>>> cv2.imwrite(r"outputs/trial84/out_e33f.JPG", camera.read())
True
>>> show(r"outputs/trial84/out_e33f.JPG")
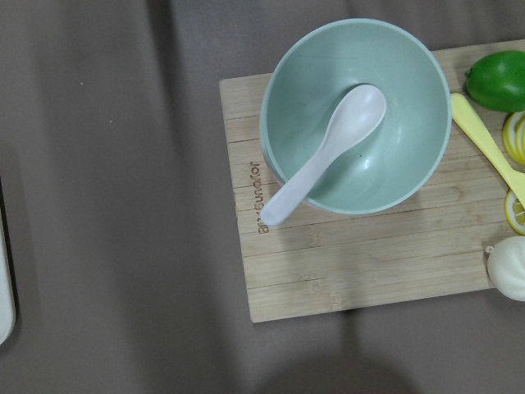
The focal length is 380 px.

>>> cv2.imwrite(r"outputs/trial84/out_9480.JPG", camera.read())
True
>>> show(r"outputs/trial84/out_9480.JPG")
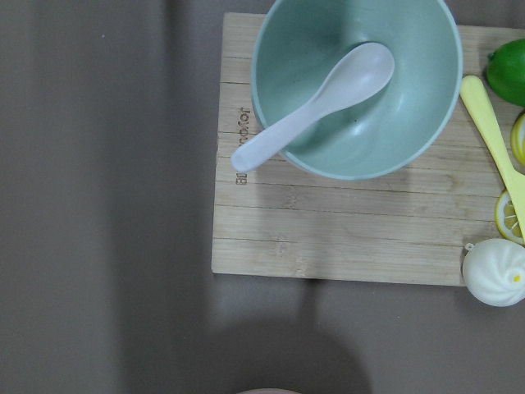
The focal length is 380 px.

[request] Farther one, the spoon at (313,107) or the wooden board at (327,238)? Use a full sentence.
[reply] Checking the spoon at (313,107) against the wooden board at (327,238), the farther from the camera turns out to be the wooden board.
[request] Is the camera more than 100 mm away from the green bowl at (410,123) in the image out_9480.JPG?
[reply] Yes
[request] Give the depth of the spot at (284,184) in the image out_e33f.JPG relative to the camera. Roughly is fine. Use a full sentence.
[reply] By my estimate, the spot at (284,184) in the image out_e33f.JPG is 276 mm from the camera.
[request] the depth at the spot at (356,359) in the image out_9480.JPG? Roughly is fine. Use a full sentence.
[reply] The spot at (356,359) in the image out_9480.JPG sits 369 mm from the camera.
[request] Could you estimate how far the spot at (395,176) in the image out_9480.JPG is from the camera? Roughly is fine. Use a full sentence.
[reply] The range from the camera to the spot at (395,176) in the image out_9480.JPG is 352 mm.
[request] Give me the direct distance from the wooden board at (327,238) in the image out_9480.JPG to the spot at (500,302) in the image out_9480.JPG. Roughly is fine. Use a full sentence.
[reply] The Euclidean distance from the wooden board at (327,238) in the image out_9480.JPG to the spot at (500,302) in the image out_9480.JPG measures 156 mm.
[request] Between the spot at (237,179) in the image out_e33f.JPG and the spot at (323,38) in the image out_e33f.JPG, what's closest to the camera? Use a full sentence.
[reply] Measured from the camera, the closer of the spot at (237,179) in the image out_e33f.JPG and the spot at (323,38) in the image out_e33f.JPG is the spot at (323,38) in the image out_e33f.JPG.
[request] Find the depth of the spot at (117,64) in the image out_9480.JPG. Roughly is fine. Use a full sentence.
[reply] The camera is separated from the spot at (117,64) in the image out_9480.JPG by 357 mm.
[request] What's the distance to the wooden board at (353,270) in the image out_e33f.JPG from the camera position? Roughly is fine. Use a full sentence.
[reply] The distance from the camera to the wooden board at (353,270) in the image out_e33f.JPG comes out to 369 mm.
